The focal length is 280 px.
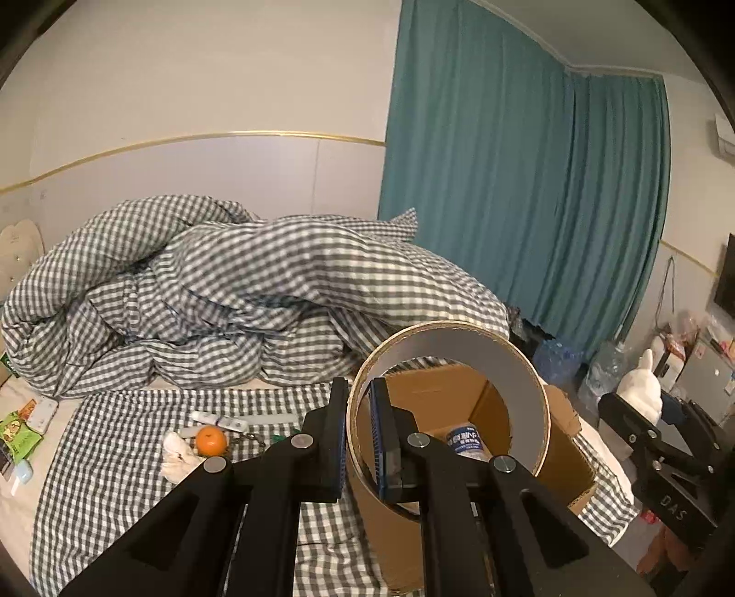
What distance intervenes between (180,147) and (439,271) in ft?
4.06

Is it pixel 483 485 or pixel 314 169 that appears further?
pixel 314 169

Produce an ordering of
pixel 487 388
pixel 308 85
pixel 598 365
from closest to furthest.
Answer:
pixel 487 388
pixel 308 85
pixel 598 365

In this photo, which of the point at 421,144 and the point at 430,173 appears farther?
the point at 430,173

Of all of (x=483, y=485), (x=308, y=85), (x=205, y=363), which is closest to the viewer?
(x=483, y=485)

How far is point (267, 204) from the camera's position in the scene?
120.3cm

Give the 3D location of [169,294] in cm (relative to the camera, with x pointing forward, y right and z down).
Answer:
(44.7, -35.1, -3.9)

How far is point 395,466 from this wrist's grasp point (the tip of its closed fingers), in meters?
0.06

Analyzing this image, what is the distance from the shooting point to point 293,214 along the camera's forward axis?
49.78 inches

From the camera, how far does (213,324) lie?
1.595 ft

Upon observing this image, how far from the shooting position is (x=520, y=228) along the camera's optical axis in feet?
5.85

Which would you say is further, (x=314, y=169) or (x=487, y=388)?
(x=314, y=169)

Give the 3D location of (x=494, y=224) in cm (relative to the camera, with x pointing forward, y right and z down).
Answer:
(172.1, 95.1, -62.0)

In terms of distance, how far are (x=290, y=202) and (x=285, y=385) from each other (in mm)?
964

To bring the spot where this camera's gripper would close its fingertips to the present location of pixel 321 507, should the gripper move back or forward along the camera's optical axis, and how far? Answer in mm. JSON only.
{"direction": "forward", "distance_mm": 209}

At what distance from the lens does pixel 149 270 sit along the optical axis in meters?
0.49

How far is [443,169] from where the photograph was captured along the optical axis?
1.41 metres

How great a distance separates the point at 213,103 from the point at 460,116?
130.4cm

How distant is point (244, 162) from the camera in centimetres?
107.0

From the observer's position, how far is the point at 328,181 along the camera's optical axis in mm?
1231

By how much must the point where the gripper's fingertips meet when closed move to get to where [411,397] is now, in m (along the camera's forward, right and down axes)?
(0.295, 0.086, 0.094)

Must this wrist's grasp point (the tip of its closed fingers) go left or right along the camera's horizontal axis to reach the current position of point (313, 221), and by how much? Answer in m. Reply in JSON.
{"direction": "left", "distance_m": 0.073}

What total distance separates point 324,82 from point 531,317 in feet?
7.84

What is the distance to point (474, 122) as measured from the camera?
51.08 inches

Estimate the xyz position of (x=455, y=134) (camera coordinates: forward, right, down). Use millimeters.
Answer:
(1314, 561, -1029)

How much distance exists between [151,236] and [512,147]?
2.00 meters

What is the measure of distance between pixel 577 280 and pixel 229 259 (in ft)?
7.89
